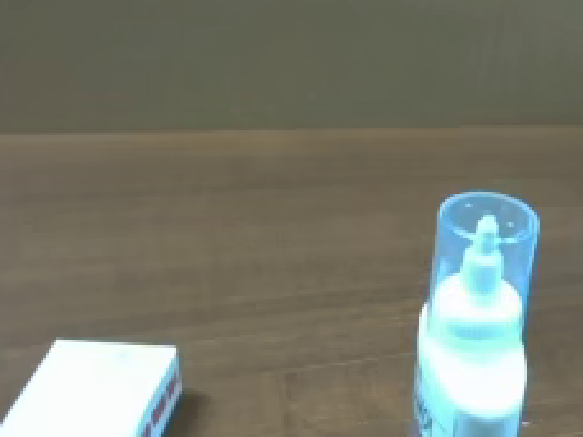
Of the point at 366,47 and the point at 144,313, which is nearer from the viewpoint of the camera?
the point at 144,313

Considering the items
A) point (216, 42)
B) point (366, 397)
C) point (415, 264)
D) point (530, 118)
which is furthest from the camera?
point (530, 118)

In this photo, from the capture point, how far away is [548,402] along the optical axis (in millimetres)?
370

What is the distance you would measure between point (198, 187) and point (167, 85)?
0.100 meters

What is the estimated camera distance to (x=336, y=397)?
0.374m

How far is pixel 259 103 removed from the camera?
63.2 cm

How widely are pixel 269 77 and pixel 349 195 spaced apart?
126 millimetres

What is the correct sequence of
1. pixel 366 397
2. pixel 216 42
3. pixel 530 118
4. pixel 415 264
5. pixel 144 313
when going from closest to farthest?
1. pixel 366 397
2. pixel 144 313
3. pixel 415 264
4. pixel 216 42
5. pixel 530 118

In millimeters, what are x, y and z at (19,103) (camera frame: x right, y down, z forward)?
(-179, -78, 610)

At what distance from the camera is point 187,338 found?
1.357 feet

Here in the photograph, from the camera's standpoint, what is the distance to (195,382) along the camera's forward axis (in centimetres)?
38.4

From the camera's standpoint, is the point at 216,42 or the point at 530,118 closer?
the point at 216,42

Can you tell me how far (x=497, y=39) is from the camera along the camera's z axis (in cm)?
62.8

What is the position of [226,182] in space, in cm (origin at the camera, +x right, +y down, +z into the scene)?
(-4.0, -2.3, 56.3)

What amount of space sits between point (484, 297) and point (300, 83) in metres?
0.413

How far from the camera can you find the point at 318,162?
595 mm

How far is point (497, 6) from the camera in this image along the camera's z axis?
0.615 meters

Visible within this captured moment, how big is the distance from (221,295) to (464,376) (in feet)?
0.741

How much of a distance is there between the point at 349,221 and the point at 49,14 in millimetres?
241

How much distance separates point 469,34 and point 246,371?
350 millimetres

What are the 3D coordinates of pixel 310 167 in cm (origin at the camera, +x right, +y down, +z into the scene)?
(1.5, -3.5, 58.6)

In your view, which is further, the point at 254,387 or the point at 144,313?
the point at 144,313

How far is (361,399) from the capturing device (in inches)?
14.65
